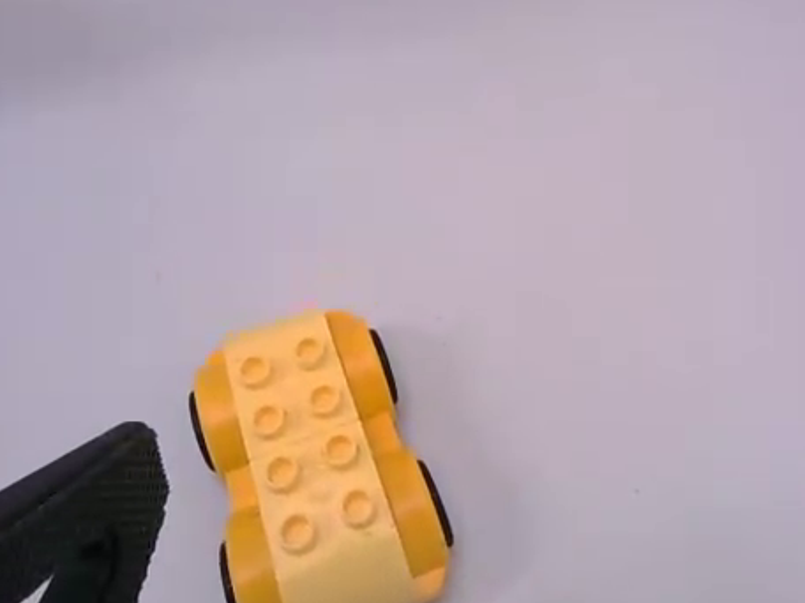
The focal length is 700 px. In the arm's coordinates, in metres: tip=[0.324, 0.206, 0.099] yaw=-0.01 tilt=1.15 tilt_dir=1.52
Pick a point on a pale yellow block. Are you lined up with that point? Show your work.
Pale yellow block: pixel (336, 549)
Going straight down, the gripper lands: below the image
Offset right in the image ≈ -0.034 m
Offset up in the image ≈ 0.012 m
Image right, in the arm's axes = (cos(yaw), sin(yaw)) = (cos(-0.01), sin(-0.01)) = (1.000, -0.010)
Image up, in the arm's axes = (-sin(yaw), cos(yaw)) = (0.010, 1.000)
Move = offset right * image right + offset up * image up = -0.034 * (1.000, -0.010) + 0.012 * (0.010, 1.000) = (-0.034, 0.012) m
Target = tip + move = (0.324, 0.206) + (-0.034, 0.012) = (0.290, 0.218) m
Length of the move = sqrt((-0.034)^2 + 0.012^2) = 0.036 m
Lined up (within 0.02 m)? 0.036 >= 0.02, so no
